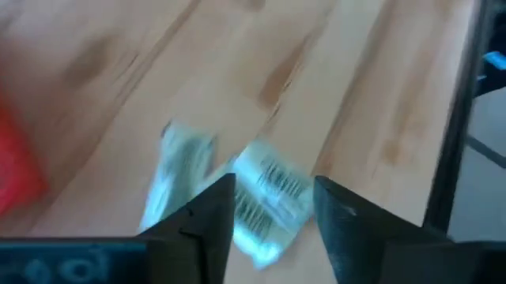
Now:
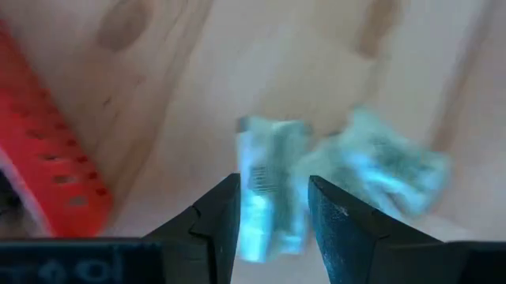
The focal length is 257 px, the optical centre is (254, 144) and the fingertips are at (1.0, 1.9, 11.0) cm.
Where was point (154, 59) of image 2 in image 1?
[103, 95]
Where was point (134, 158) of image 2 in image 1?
[74, 161]
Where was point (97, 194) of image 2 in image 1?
[38, 181]
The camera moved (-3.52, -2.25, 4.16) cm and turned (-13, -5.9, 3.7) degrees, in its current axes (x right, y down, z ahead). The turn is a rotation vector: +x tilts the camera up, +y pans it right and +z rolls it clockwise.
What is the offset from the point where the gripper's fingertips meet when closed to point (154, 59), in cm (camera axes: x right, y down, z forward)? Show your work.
Match in image 1: (103, 95)
Lens distortion: small
With the camera's turn undone = (103, 95) rotated by (13, 5.9, -3.7) degrees = (124, 45)
Shift in x = 124 - 154 = -30 px
Pixels from centre = 124 - 254 = -130 px
Depth = (focal length * move right - pixels from centre * move ahead) / shift = (257 * (-3.52) - (-130) * 4.16) / (-30) = (-904.64 - (-540.8)) / (-30) = -363.84 / (-30) = 12.1 cm
Right of the camera = (x - centre x) * depth / focal length = (154 - 254) * 12.1 / 257 = -4.7 cm
Down from the camera = (y - centre y) * depth / focal length = (59 - 144) * 12.1 / 257 = -4.0 cm
From the fingertips = (right, down, depth) - fingertips = (-4.7, -4.0, 12.1) - (1.0, 1.9, 11.0) = (-5.7, -5.9, 1.1) cm
Is that point where the fingertips would close? no
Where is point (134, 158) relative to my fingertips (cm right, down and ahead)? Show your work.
Match in image 1: (74, 161)
Lens distortion: small
With the camera's turn undone = (74, 161) rotated by (13, 5.9, -3.7) degrees = (110, 113)
Shift in y = 113 - 158 = -45 px
Pixels from centre = 113 - 144 = -31 px
Depth = (focal length * move down - pixels from centre * move ahead) / shift = (257 * (-2.25) - (-31) * 4.16) / (-45) = (-578.25 - (-128.96)) / (-45) = -449.29 / (-45) = 10.0 cm
Right of the camera = (x - centre x) * depth / focal length = (134 - 254) * 10.0 / 257 = -4.7 cm
Down from the camera = (y - centre y) * depth / focal length = (158 - 144) * 10.0 / 257 = 0.5 cm
From the fingertips = (right, down, depth) - fingertips = (-4.7, 0.5, 10.0) - (1.0, 1.9, 11.0) = (-5.7, -1.4, -1.0) cm
Is that point where the fingertips would close? no
